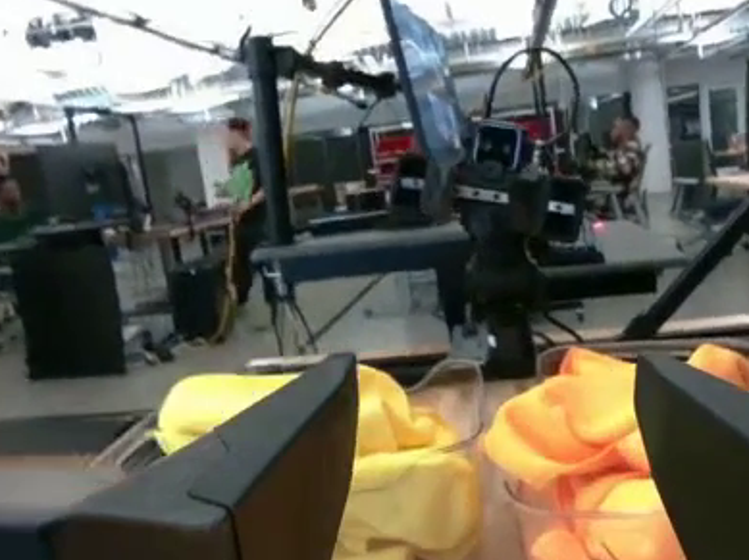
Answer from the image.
**i need the depth for the yellow towels at 397,476**
The yellow towels at 397,476 sits about 35.9 centimetres away.

**i need the depth for the orange towels at 611,437**
The orange towels at 611,437 sits about 36.6 centimetres away.

**Give the up/down error between the gripper's forward axis and the yellow towels at 397,476, measured in the wrist camera view.**
A correction of 17.9 centimetres down.

**Is the tool tip left of the yellow towels at 397,476?**
nope

**What's the horizontal offset of the orange towels at 611,437 from the tool tip in this view?**
Roughly 8.8 centimetres to the right for the orange towels at 611,437.

